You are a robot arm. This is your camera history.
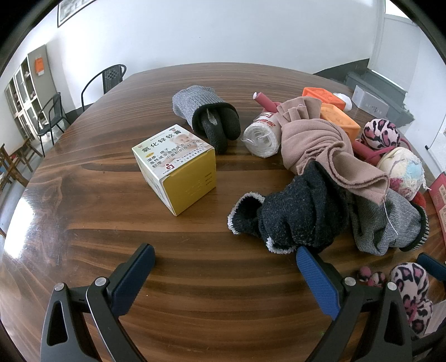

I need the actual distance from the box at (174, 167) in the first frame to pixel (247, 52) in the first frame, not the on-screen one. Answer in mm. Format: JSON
{"value_mm": 1843}
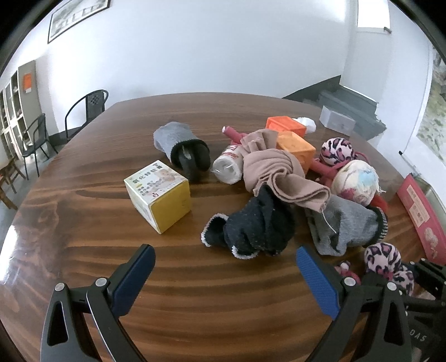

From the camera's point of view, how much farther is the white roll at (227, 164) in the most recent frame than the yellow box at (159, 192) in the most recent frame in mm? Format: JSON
{"value_mm": 56}
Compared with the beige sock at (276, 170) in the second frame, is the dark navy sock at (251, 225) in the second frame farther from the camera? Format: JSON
{"value": false}
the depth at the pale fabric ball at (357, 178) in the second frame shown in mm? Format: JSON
{"value_mm": 154}
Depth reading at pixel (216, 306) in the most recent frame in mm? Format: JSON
{"value_mm": 114}
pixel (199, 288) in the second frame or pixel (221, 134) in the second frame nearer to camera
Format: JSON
{"value": "pixel (199, 288) in the second frame"}
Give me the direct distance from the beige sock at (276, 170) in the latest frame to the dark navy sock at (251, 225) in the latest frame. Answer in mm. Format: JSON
{"value_mm": 58}
